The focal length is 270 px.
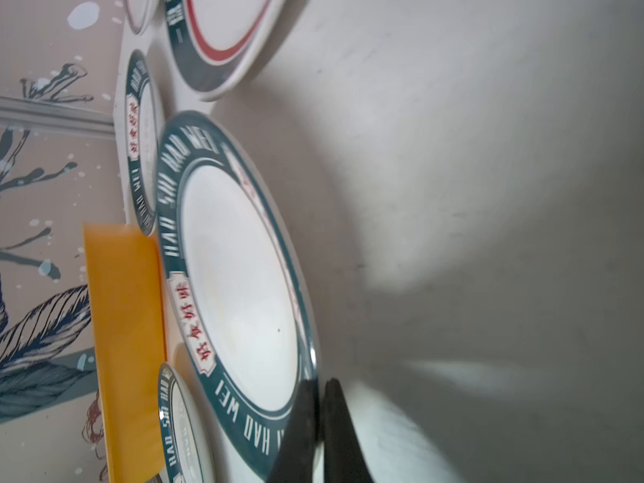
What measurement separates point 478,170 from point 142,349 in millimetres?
400

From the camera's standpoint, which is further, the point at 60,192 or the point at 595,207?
the point at 60,192

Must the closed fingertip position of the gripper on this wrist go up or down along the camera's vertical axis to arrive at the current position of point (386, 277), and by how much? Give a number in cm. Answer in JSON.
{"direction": "up", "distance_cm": 3.8}

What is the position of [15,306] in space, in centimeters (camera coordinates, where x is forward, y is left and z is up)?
(50.9, 57.9, -11.4)

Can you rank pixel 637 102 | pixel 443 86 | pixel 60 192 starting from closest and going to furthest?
pixel 637 102 → pixel 443 86 → pixel 60 192

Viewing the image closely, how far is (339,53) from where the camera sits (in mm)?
90

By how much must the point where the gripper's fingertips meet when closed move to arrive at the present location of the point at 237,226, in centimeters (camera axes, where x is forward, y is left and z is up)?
(4.9, 4.3, 5.7)

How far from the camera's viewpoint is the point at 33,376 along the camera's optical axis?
1.677ft

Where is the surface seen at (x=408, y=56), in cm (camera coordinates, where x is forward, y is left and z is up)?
(7.2, -2.3, 4.7)

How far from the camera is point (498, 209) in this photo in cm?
6.2

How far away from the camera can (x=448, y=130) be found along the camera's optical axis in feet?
0.221

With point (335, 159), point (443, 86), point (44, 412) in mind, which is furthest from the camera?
point (44, 412)

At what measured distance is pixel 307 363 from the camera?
8.7 centimetres

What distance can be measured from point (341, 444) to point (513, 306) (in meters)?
0.051

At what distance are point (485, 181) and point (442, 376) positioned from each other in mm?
52

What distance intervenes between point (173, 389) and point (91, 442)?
1.452 ft

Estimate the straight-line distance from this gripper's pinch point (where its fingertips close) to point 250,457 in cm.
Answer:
8.9

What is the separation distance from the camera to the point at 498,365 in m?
0.068

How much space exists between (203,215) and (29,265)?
61.2 cm

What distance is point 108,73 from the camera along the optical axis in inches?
19.65

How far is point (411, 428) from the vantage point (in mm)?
88

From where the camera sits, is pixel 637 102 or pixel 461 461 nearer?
pixel 637 102

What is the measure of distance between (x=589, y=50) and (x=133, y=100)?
0.413 m

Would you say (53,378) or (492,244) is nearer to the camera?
(492,244)

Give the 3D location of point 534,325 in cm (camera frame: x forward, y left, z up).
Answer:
(6.1, -4.7, -1.7)

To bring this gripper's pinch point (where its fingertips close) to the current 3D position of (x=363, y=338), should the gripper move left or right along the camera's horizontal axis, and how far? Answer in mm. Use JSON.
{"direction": "right", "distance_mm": 17}

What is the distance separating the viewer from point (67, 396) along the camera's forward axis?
0.537 m
